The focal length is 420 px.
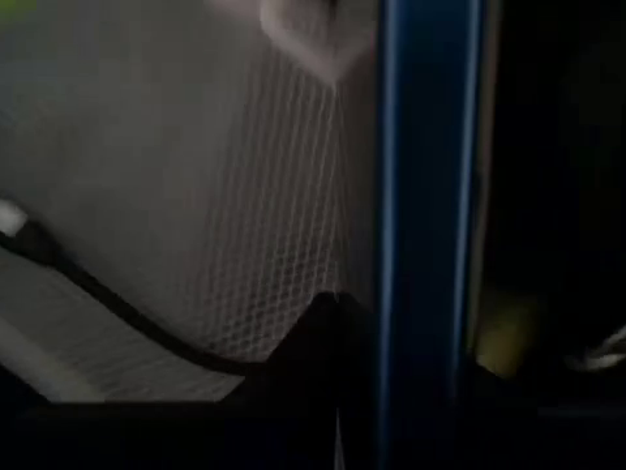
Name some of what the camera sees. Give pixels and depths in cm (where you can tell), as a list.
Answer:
- white plug [4, 216]: 14.6 cm
- blue strip [425, 196]

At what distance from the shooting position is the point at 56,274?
5.85 inches

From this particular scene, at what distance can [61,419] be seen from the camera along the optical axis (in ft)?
0.120

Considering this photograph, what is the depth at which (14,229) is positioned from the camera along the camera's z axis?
14.6cm

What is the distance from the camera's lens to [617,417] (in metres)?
0.037

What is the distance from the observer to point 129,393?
150mm

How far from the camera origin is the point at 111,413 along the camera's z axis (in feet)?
0.120

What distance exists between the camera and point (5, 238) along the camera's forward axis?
14.6 centimetres

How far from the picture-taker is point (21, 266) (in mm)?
148
